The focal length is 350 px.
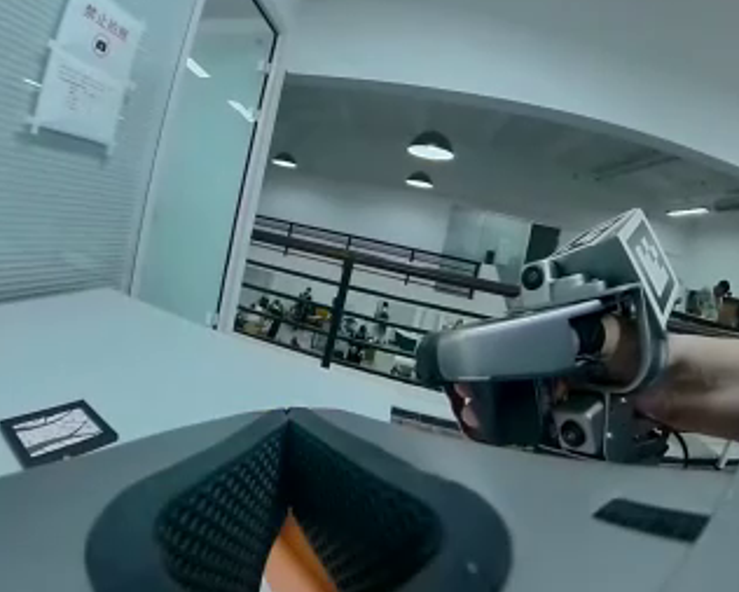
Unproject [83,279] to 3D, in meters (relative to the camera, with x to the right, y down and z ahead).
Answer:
(-0.962, -0.019, 0.961)

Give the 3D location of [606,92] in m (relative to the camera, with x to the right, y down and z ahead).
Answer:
(1.581, -1.195, 1.900)

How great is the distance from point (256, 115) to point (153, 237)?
112.3 centimetres

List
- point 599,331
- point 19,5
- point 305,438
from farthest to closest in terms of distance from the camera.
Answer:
point 19,5 → point 599,331 → point 305,438

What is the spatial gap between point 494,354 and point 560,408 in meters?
0.076

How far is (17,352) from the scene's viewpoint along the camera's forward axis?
0.518 metres

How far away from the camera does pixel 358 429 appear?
0.334 ft

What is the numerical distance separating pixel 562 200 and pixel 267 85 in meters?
4.970

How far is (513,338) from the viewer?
178 mm

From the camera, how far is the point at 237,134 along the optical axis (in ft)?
6.002

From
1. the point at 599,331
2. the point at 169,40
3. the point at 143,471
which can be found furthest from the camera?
the point at 169,40

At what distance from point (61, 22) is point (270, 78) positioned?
156.2 cm

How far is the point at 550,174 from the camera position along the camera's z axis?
17.043 ft

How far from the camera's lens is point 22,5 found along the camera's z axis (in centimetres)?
40.9

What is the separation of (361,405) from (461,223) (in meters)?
5.296

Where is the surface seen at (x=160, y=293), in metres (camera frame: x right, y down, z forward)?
(-1.002, 0.018, 1.526)

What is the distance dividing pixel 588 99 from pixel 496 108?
1.935 ft

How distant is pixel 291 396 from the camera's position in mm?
783

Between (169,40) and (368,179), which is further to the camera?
(368,179)

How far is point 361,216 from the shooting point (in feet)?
17.710

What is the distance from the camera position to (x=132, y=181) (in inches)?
41.63

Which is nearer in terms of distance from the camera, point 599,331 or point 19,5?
point 599,331

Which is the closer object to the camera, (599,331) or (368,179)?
(599,331)
